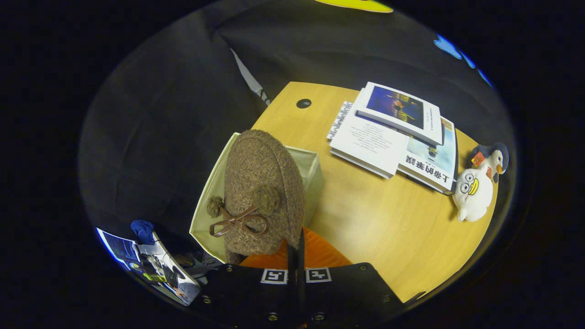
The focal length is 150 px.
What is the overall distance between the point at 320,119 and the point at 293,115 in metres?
0.101

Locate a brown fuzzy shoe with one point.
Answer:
(263, 183)

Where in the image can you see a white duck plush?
[473, 194]

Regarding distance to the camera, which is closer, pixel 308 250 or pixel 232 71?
pixel 308 250

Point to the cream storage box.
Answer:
(311,167)

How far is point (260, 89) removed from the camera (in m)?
0.797

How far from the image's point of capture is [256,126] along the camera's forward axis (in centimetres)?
53.3

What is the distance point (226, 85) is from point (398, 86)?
0.813 metres

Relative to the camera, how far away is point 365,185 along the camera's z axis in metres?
0.352

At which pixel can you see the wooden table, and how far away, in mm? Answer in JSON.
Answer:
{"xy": [379, 219], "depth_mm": 311}

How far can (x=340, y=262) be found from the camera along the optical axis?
78mm

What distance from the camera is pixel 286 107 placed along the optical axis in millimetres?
528

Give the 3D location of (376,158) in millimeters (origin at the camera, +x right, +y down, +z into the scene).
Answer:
(175, -30, 298)

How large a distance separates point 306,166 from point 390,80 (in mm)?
478

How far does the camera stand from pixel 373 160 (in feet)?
0.983

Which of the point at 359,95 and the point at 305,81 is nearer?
the point at 359,95

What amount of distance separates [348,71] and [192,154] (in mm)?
884

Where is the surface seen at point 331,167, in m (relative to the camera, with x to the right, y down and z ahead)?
(0.092, -0.011, 0.394)

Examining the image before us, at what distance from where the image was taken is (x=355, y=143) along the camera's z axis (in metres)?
0.324

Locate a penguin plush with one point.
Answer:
(493, 157)

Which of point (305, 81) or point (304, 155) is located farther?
point (305, 81)

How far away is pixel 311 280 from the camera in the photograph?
0.057 metres
